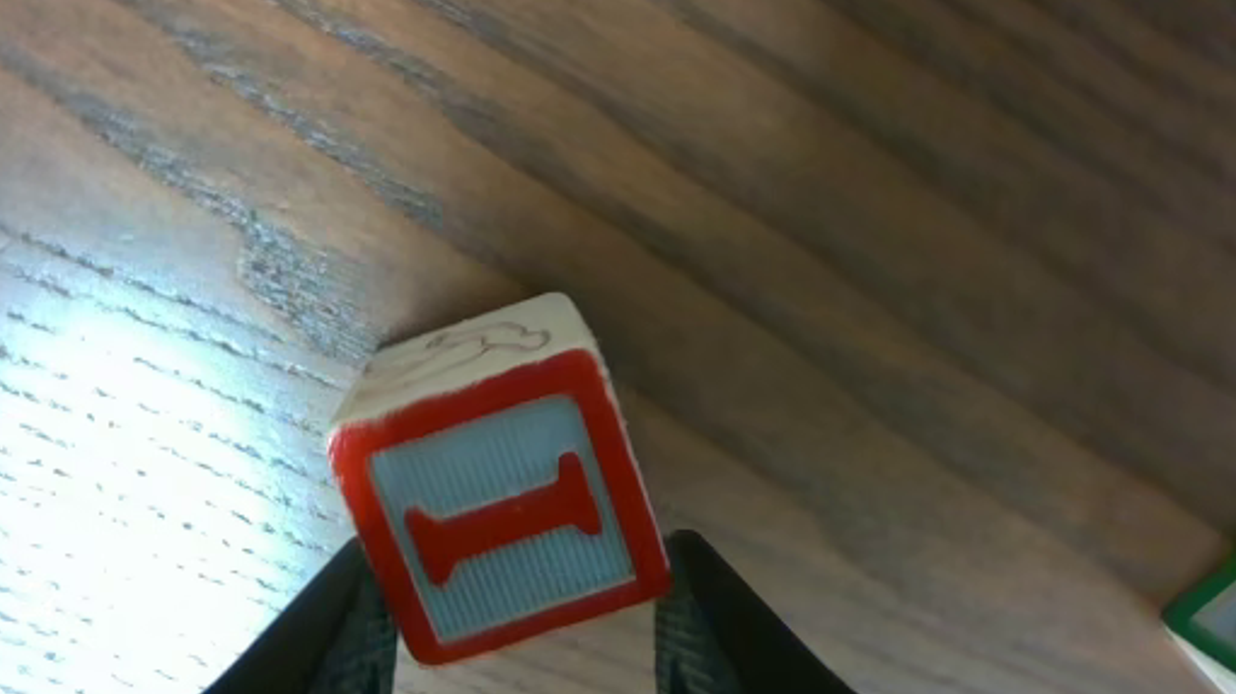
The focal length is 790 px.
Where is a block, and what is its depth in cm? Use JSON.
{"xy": [484, 467], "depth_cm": 8.1}
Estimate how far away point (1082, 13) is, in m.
0.11
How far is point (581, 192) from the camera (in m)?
0.11
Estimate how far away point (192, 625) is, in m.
0.11
